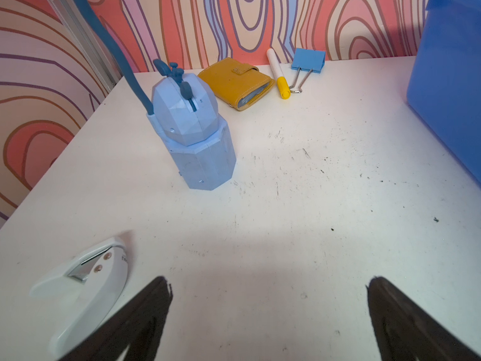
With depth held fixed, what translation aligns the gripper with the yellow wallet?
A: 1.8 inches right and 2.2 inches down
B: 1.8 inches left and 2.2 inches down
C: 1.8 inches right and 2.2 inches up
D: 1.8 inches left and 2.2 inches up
D: 1.8 inches left and 2.2 inches up
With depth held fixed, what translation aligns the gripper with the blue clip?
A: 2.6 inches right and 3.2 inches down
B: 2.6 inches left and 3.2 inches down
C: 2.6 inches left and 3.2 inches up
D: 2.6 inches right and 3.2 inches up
D: 2.6 inches right and 3.2 inches up
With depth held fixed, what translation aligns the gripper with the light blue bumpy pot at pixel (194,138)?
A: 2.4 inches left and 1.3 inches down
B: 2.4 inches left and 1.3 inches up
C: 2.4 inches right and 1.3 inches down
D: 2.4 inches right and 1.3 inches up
B: 2.4 inches left and 1.3 inches up
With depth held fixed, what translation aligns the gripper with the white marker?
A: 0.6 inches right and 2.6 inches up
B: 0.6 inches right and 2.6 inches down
A: 0.6 inches right and 2.6 inches up
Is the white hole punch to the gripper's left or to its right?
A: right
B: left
B: left
